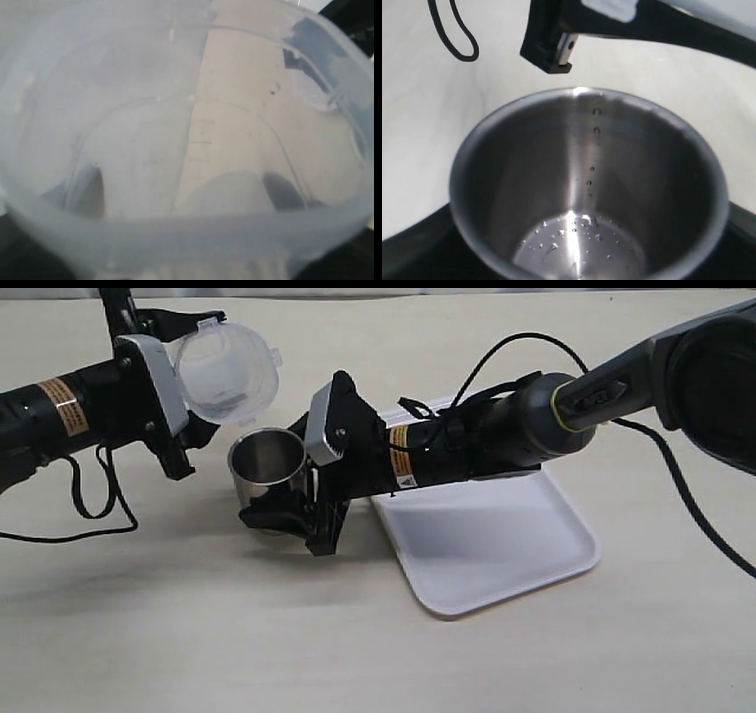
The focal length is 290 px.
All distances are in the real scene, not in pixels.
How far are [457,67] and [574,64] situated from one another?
122mm

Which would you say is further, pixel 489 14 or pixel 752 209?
pixel 489 14

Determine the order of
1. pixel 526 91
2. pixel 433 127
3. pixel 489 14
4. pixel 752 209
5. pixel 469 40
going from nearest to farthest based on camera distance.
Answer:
pixel 752 209
pixel 433 127
pixel 526 91
pixel 469 40
pixel 489 14

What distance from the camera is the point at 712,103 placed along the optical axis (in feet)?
0.88

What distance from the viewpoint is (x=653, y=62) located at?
32.2 centimetres

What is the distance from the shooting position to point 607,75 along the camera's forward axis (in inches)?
11.79

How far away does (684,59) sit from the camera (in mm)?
328

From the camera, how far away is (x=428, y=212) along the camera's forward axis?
0.587ft

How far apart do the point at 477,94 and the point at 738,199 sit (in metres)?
0.22

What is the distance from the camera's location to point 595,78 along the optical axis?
29.3 cm

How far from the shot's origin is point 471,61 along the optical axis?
304 millimetres

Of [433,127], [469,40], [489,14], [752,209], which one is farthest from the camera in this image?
[489,14]

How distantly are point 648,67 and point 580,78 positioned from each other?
0.259ft

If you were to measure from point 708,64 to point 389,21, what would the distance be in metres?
0.40

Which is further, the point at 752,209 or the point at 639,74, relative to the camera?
the point at 639,74

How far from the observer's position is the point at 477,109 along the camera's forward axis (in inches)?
9.88

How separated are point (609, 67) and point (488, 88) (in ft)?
0.42

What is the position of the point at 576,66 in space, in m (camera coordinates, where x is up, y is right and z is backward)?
(0.080, 0.008, -0.311)

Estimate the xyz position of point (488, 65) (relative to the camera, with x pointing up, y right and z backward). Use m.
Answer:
(0.079, -0.086, -0.305)

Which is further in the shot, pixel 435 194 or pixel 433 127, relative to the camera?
pixel 433 127

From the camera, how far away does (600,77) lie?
0.29 meters

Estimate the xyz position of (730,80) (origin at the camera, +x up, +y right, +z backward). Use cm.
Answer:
(6.1, 16.5, -29.8)
